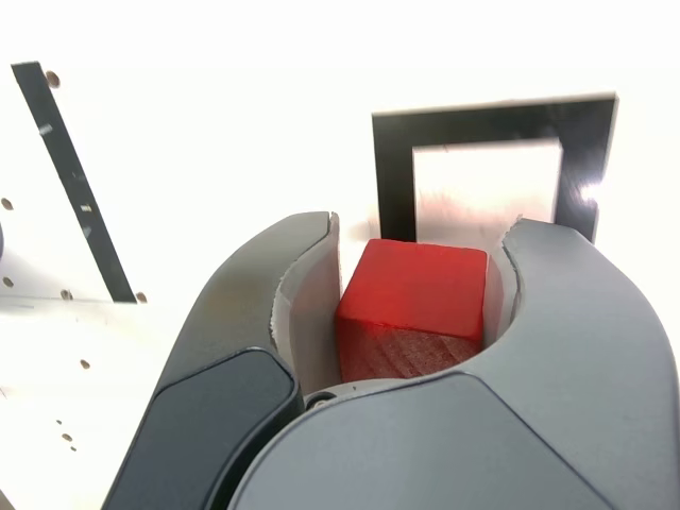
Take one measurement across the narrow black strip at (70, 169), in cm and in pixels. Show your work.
Real size ~ 14.8 cm
Endpoints: (25, 63), (128, 302)
Size in pixels = sqrt((128 - 25)**2 + (302 - 63)**2) = 260 px
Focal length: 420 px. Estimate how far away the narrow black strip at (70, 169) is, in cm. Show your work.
Distance = focal length * real size / size in pixels = 420 * 14.8 / 260 = 23.9 cm
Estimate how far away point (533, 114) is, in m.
0.169
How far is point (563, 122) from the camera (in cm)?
16.8
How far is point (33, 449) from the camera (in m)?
0.415
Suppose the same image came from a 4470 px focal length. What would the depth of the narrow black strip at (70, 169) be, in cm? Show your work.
Distance = focal length * real size / size in pixels = 4470 * 14.8 / 260 = 254.4 cm
